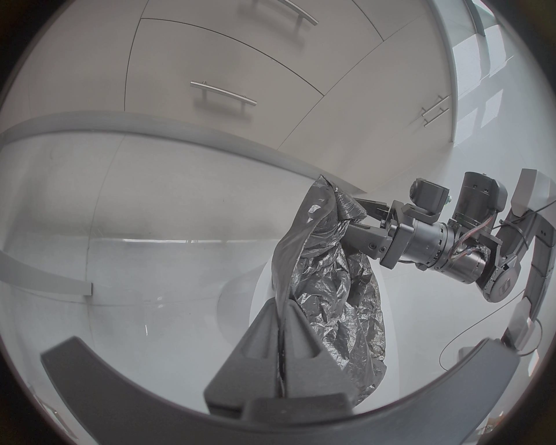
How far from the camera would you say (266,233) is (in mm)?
441

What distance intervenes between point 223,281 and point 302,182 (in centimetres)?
54.5

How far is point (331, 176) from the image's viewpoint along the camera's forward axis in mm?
714

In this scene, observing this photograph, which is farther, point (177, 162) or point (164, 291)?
point (177, 162)

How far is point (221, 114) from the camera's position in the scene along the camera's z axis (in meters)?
0.305

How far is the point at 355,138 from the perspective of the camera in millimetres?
465

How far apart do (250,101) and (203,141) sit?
0.225m

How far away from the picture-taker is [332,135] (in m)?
0.444

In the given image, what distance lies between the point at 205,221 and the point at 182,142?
28.6 centimetres

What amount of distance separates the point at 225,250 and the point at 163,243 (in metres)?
0.142

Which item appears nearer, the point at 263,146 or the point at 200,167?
the point at 200,167

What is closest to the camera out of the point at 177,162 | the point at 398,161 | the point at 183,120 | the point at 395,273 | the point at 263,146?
the point at 183,120

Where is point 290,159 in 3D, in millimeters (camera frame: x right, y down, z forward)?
(52, -259, 583)

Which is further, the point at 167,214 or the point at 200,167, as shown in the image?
the point at 200,167

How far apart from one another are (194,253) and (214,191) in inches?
7.12

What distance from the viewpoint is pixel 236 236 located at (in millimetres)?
379

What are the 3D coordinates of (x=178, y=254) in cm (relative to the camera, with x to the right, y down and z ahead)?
(-21.0, 6.8, 27.8)

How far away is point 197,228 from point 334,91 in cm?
48.7

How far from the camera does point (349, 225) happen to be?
0.448ft

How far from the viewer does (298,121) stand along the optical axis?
37.6cm

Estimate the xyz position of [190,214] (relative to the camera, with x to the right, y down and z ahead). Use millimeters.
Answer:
(-210, -20, 329)

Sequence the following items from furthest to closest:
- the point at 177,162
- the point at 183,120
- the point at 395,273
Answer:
the point at 395,273, the point at 177,162, the point at 183,120

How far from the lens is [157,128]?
1.037 ft
